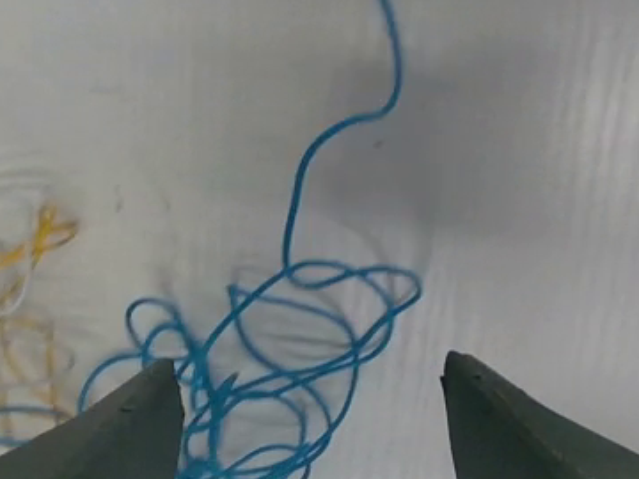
point (433, 178) camera distance: 20.2cm
point (146, 472) vs point (288, 194) closest: point (146, 472)
camera-to-point (153, 387) distance: 12.3cm
point-to-point distance point (288, 194)–point (433, 178): 4.4cm
